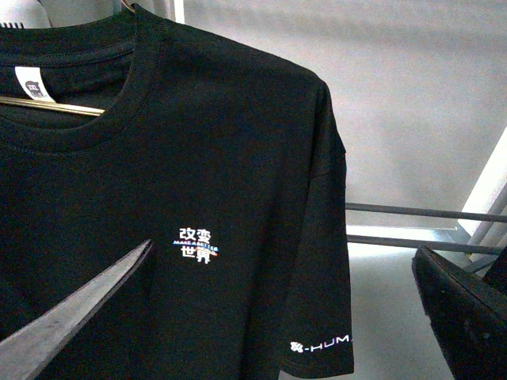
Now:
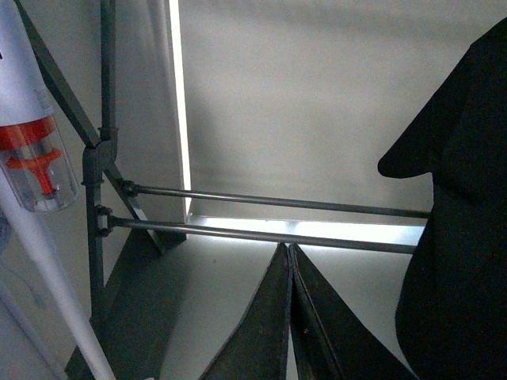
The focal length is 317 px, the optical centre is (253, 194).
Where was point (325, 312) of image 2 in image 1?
on the gripper
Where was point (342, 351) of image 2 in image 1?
on the gripper
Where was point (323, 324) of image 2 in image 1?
on the gripper
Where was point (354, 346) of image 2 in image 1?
on the gripper
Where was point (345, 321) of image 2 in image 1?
on the gripper
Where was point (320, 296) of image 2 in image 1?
on the gripper
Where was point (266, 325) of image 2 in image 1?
on the gripper
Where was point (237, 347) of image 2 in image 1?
on the gripper
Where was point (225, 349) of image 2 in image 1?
on the gripper
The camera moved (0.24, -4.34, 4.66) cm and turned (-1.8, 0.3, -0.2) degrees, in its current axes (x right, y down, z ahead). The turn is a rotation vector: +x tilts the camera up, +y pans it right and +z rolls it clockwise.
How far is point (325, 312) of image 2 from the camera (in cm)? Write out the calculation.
In image 1: it moves with the camera, so can't triangulate
Depth by eye ≈ 7.0 cm
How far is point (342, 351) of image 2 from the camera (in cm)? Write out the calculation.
In image 1: it moves with the camera, so can't triangulate
Depth by eye ≈ 6.1 cm
